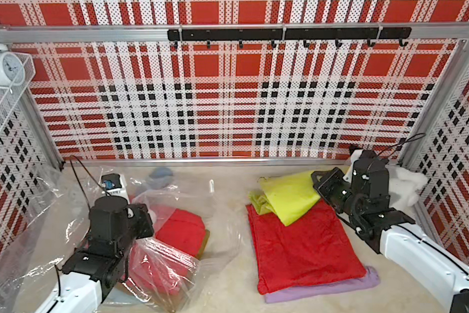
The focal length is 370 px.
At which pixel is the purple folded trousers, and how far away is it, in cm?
(285, 295), 90.9 cm
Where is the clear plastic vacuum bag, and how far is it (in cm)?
(196, 240), 97.2 cm
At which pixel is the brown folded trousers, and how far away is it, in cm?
(172, 305), 83.1 cm
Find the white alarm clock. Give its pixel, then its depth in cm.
(3, 67), 81.7 cm
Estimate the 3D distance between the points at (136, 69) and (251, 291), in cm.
67.8
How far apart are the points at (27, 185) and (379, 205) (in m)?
0.972
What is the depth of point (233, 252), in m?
0.994
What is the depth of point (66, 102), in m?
1.099
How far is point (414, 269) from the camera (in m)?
0.568
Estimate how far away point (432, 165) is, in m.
1.141
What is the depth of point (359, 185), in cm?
69.0
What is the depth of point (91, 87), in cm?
106.2
